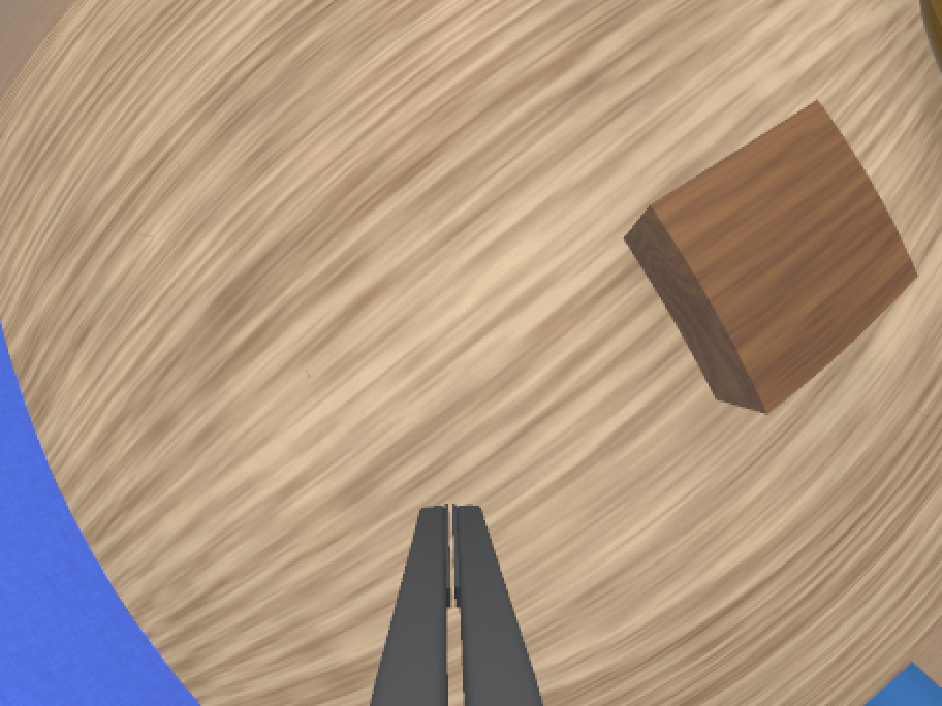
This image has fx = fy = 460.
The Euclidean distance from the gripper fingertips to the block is 111mm.
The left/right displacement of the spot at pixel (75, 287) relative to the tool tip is 185mm to the left.
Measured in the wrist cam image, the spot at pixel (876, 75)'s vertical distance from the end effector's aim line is 155mm up.
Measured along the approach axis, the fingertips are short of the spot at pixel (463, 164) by 53mm.
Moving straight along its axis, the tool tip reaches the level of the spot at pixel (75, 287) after 76mm.
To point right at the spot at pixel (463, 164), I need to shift 5mm to the right and 94mm up.
